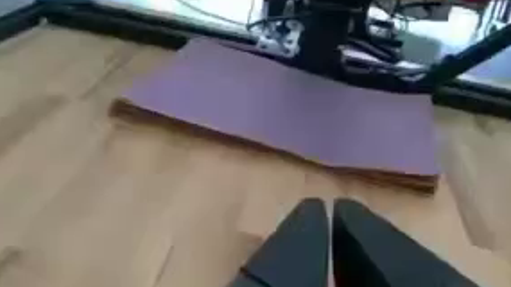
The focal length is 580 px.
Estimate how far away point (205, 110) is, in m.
0.578
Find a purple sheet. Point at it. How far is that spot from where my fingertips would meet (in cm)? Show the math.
Where the fingertips would meet: at (334, 231), depth ≈ 11.0 cm
Purple sheet: at (357, 130), depth ≈ 59.9 cm
Ahead = object depth - fingertip depth = 59.9 - 11.0 = 48.9 cm
Right of the fingertips ≈ 6.9 cm
Down from the fingertips ≈ -1.9 cm
Straight-line distance = sqrt(ahead^2 + right^2 + down^2) = sqrt(48.9^2 + 6.9^2 + (-1.9)^2) = 49.4 cm
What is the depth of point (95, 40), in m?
0.730
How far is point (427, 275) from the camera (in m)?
0.074
